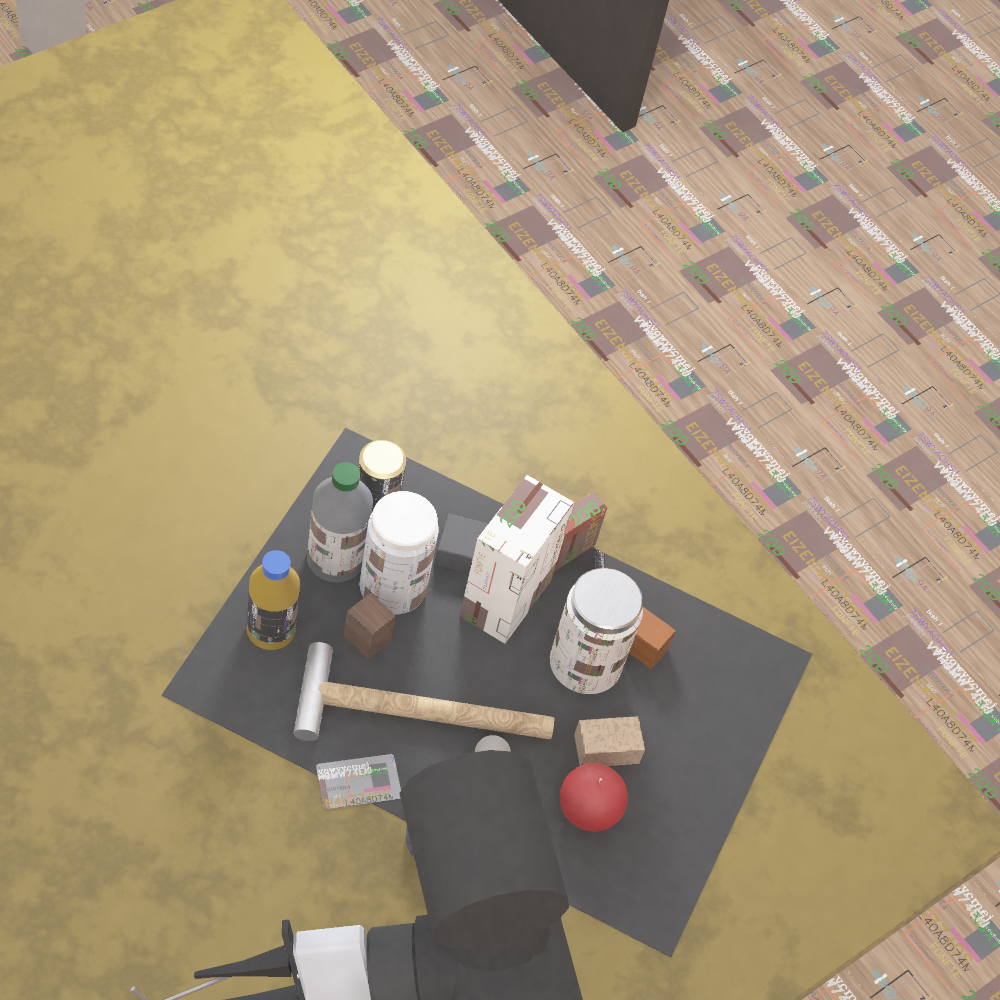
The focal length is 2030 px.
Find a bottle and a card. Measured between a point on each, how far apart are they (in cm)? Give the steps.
Bottle: pixel (273, 602), depth ≈ 219.7 cm
Card: pixel (358, 781), depth ≈ 220.3 cm
Offset across the image ≈ 21.5 cm
Depth offset = 220.3 - 219.7 = 0.6 cm
Straight-line distance = sqrt(offset across the image^2 + depth offset^2) = sqrt(21.5^2 + 0.6^2) = 21.5 cm
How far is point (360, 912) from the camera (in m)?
2.122
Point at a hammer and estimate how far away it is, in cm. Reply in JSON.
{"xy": [399, 704], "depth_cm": 223.6}
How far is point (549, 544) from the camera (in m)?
2.242
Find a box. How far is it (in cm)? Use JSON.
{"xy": [515, 558], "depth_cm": 219.0}
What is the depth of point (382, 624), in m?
2.251
